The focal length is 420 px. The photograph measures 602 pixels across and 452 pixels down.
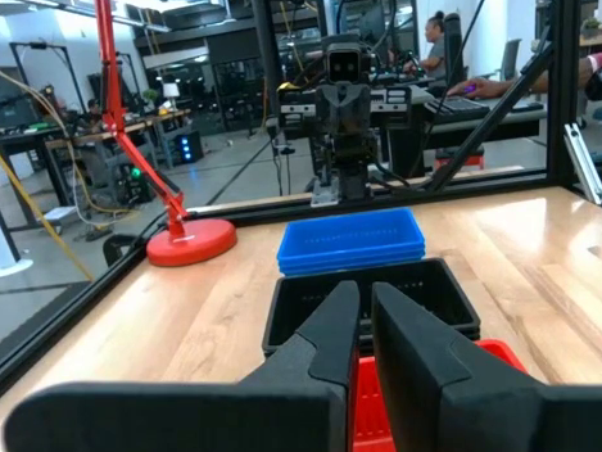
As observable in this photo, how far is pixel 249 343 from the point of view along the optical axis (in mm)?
422

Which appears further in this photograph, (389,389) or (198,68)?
(198,68)

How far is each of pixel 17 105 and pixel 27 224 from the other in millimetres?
1121

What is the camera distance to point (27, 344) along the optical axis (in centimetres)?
46.5

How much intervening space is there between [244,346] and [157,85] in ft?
15.629

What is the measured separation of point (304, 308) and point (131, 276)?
0.362m

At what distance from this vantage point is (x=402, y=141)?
43.13 inches

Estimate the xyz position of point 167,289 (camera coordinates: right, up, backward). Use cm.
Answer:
(-18.1, -8.7, -57.7)

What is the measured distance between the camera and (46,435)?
3.8 cm

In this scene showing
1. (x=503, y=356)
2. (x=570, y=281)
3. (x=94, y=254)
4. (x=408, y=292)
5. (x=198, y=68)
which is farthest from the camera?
(x=198, y=68)

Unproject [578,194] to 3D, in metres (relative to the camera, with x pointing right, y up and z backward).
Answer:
(0.450, 0.051, -0.646)

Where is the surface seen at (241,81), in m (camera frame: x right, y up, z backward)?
(-0.645, 1.593, -4.649)

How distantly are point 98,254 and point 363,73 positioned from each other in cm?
326.3

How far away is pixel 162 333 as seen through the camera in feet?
1.548

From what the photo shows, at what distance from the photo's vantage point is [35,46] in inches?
158.77

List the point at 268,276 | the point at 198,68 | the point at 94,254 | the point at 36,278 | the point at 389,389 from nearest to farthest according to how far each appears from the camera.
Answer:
the point at 389,389
the point at 268,276
the point at 36,278
the point at 94,254
the point at 198,68

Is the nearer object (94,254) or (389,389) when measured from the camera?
(389,389)

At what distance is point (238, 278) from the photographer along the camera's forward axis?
57.4 cm

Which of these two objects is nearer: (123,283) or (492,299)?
(492,299)

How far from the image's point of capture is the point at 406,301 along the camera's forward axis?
9.0 centimetres

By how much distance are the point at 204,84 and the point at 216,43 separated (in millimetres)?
448

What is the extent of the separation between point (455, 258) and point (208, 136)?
4.728m

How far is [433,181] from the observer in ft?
2.402
